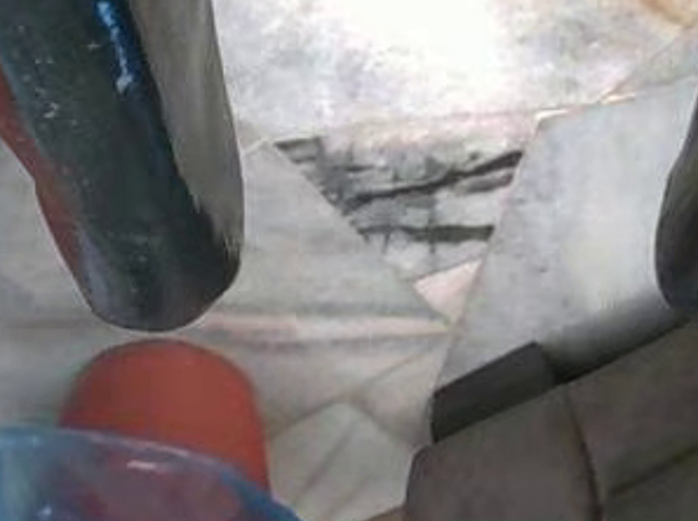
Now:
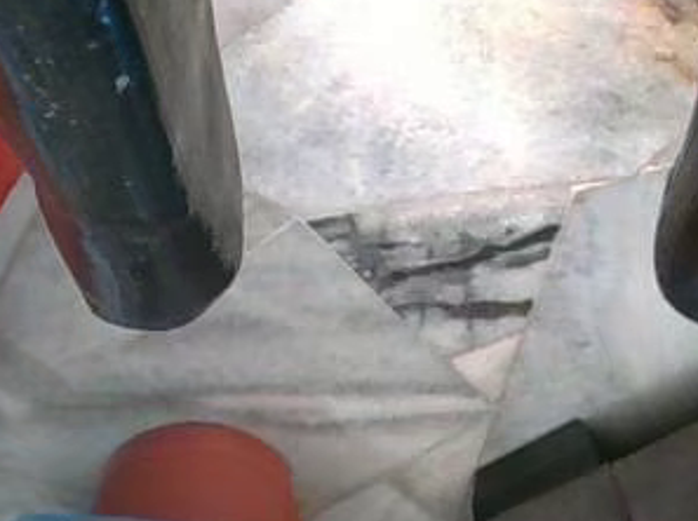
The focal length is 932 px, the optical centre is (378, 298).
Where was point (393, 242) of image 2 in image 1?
[359, 166]
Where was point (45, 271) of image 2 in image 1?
[11, 187]
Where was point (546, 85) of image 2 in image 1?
[514, 12]
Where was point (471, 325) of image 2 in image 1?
[433, 248]
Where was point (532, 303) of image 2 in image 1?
[493, 229]
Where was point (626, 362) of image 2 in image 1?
[582, 287]
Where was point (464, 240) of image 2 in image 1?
[429, 165]
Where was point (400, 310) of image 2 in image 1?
[365, 233]
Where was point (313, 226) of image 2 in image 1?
[281, 147]
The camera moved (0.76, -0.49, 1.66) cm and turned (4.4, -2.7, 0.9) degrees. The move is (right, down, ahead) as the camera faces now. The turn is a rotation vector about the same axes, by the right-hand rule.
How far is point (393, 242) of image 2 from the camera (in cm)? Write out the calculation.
In image 1: (359, 166)
Lens distortion: small
With the camera's turn undone = (359, 166) rotated by (-4.4, 2.7, -0.9) degrees = (401, 238)
Shift in x = 401 − 393 = 8 px, too small to triangulate
Depth ≈ 77.1 cm
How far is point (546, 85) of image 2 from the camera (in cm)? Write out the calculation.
In image 1: (514, 12)
Lens distortion: small
With the camera's turn undone = (514, 12) rotated by (-4.4, 2.7, -0.9) degrees = (552, 84)
Shift in x = 552 − 546 = 6 px, too small to triangulate
Depth ≈ 69.2 cm
